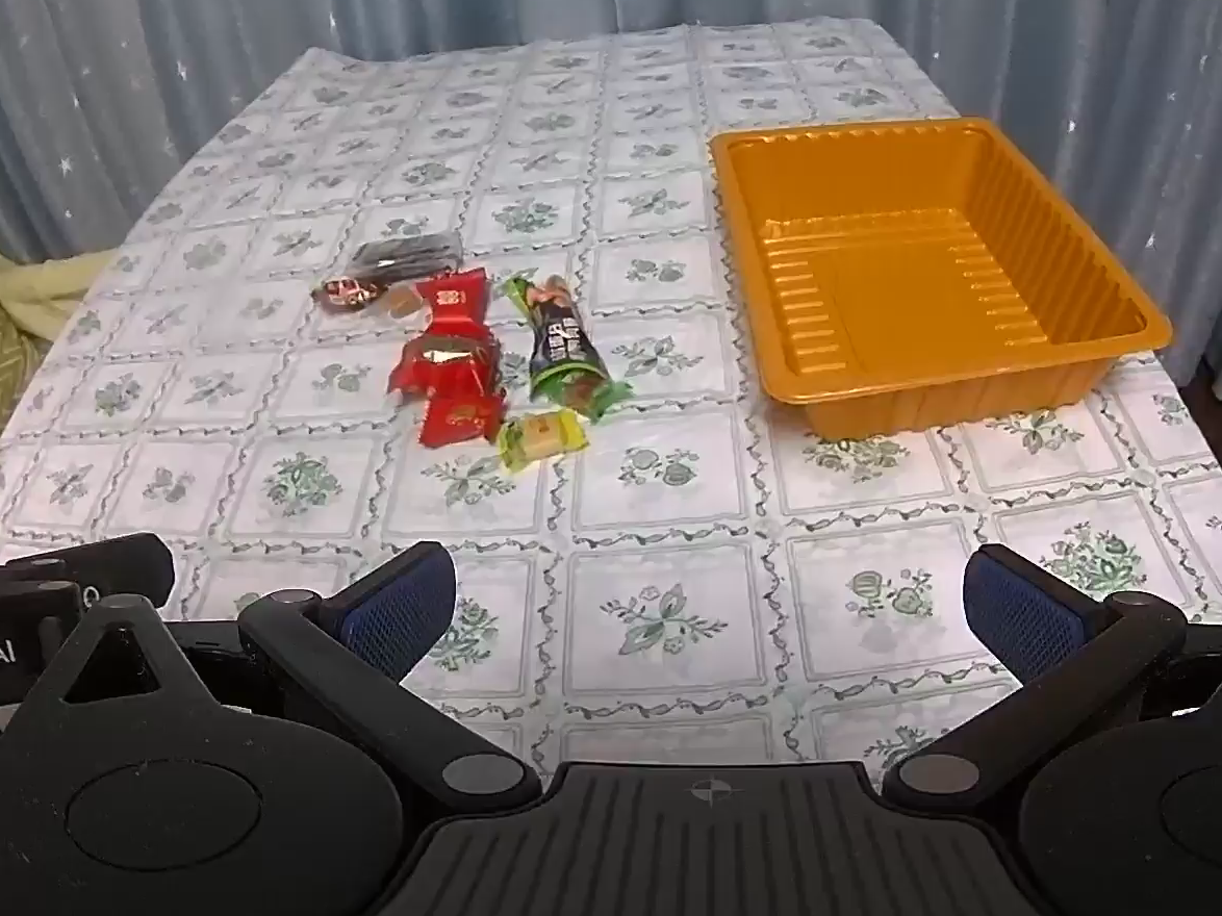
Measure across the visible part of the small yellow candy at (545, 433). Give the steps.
Real size ≈ 5.1 cm
Opposite edges: (497, 450), (587, 420)
Size in the image = √((587 - 497)² + (450 - 420)²) = 95 px
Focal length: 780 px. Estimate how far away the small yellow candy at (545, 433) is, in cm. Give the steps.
Distance from the camera = focal length · real size / size in the image = 780 · 5.1 / 95 = 41.9 cm
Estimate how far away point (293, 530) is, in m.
0.370
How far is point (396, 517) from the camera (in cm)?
37.7
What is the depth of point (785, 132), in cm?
53.9
